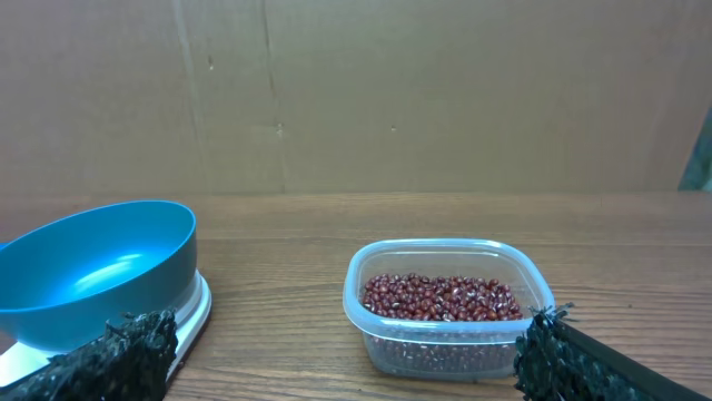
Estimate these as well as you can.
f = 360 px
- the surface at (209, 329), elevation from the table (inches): 0.0
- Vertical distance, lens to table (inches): 10.1
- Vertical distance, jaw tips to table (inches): 7.3
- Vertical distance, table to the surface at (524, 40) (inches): 9.3
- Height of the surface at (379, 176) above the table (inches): 1.0
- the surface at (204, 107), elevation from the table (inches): 6.2
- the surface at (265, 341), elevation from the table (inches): 0.0
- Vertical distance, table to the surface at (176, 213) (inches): 3.9
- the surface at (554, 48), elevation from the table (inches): 8.8
